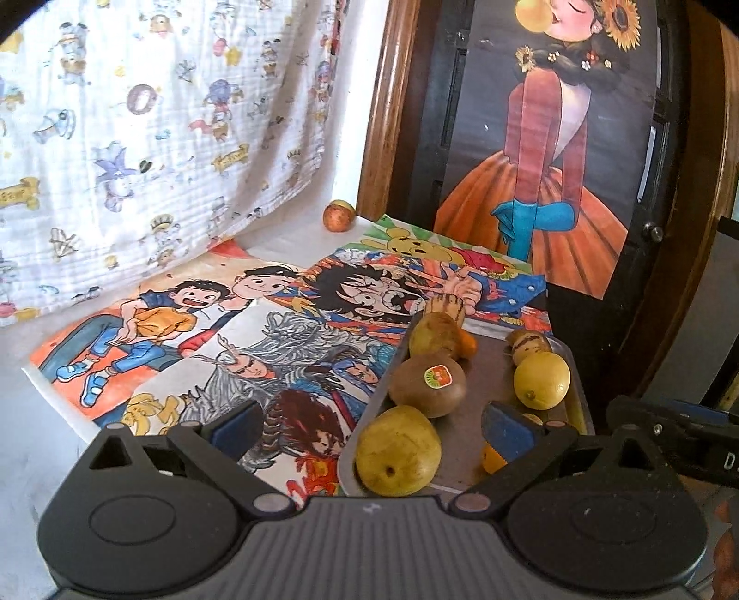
Q1. Figure out whether the point at <406, 382> or the point at <200, 219> is nearer the camera. Answer in JSON.
A1. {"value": "point at <406, 382>"}

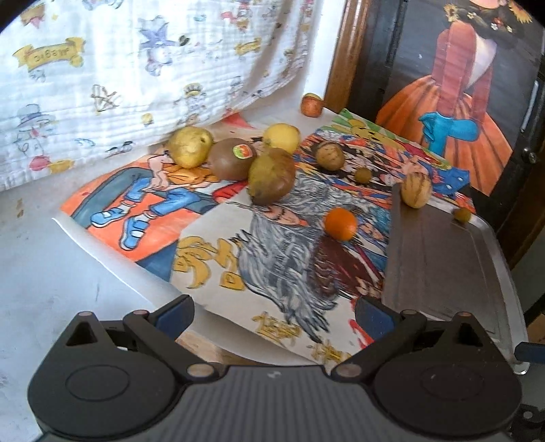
Q2. Figure out whether the point at <259, 41> or the point at <355, 31> is nearer the camera. Answer in JSON.
A2. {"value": "point at <259, 41>"}

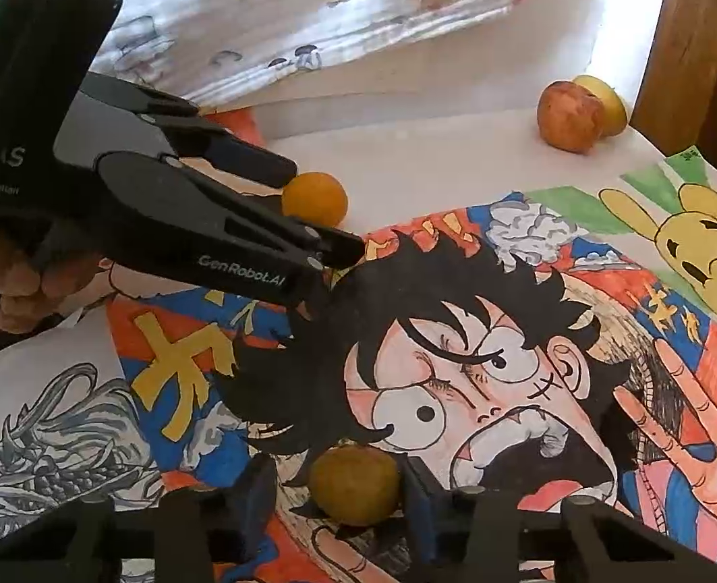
Q3. Figure out whether the point at <438, 420> or the point at <507, 178> is nearer the camera. Answer in JSON.
A3. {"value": "point at <438, 420>"}

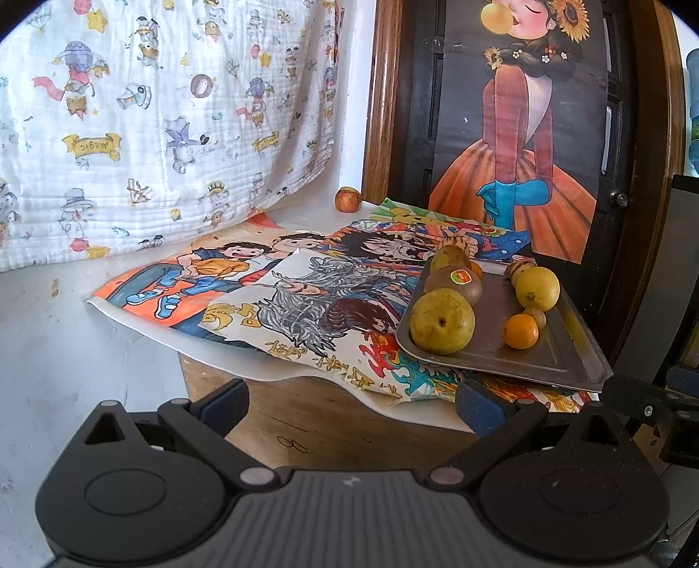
Q4. Figure out whether the point at <193, 79> or the point at <488, 467> is nearer the camera. Answer in JSON.
A4. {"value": "point at <488, 467>"}

